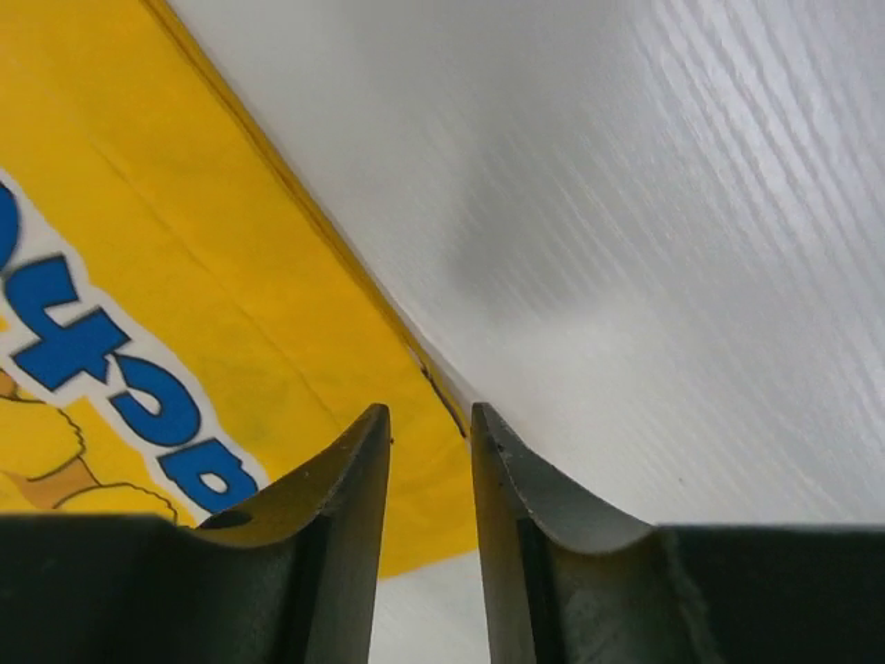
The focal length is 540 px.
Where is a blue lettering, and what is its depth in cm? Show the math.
Pixel: (69, 349)
Edges: (11, 274), (93, 377)
Apparent size = sqrt((93 - 11)**2 + (377 - 274)**2) = 132 px
Actual size ~ 4.8 cm
Distance = focal length * actual size / apparent size = 540 * 4.8 / 132 = 19.6 cm
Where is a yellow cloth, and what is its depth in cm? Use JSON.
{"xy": [130, 155], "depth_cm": 16.5}
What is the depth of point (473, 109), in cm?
13.8
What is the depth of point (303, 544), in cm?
6.0
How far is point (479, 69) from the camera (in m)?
0.133
